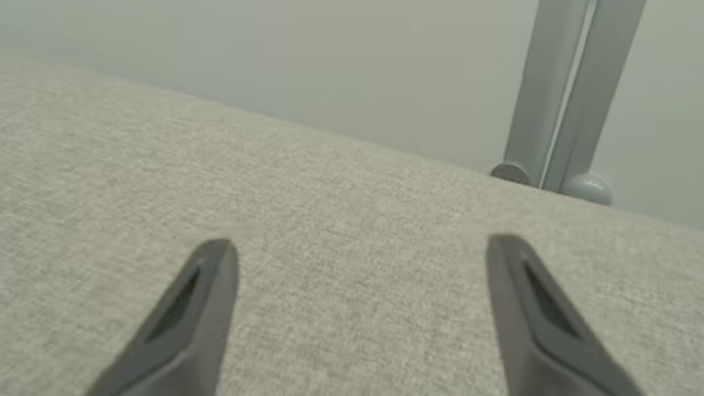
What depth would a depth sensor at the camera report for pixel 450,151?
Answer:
roughly 57.1 cm
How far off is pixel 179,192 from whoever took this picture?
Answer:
roughly 21.2 cm
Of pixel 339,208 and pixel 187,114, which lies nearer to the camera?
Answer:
pixel 339,208
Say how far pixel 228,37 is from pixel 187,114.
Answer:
roughly 34.5 cm
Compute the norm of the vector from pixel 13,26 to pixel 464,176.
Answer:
roughly 66.0 cm
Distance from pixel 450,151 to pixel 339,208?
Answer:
roughly 36.9 cm
